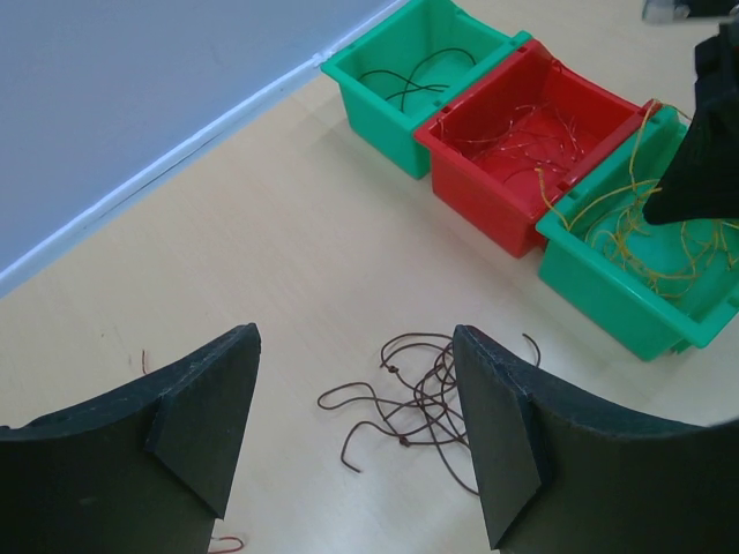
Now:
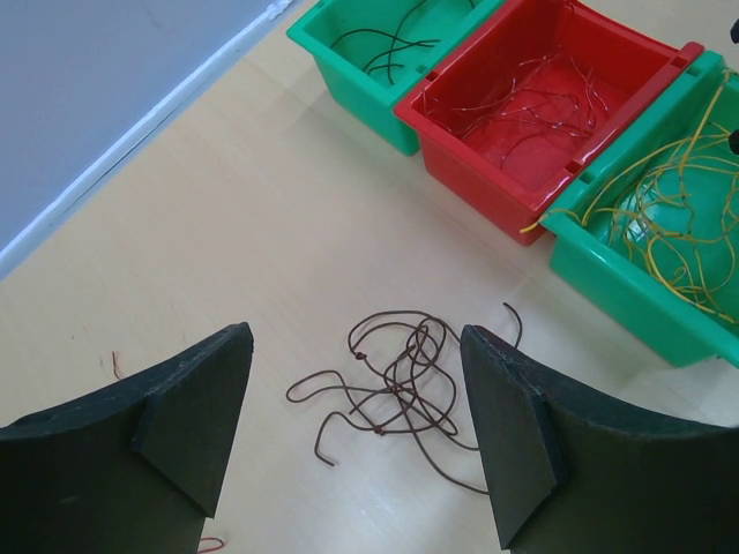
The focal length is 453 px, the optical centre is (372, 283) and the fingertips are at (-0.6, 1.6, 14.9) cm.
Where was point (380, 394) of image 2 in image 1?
[406, 407]
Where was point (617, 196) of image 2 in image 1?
[593, 222]
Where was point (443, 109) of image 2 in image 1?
[451, 139]
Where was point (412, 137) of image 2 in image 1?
[425, 160]
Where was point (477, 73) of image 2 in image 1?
[484, 113]
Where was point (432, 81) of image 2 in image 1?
[446, 113]
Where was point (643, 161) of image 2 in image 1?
[619, 193]
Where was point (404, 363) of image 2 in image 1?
[431, 381]
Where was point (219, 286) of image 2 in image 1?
[254, 297]
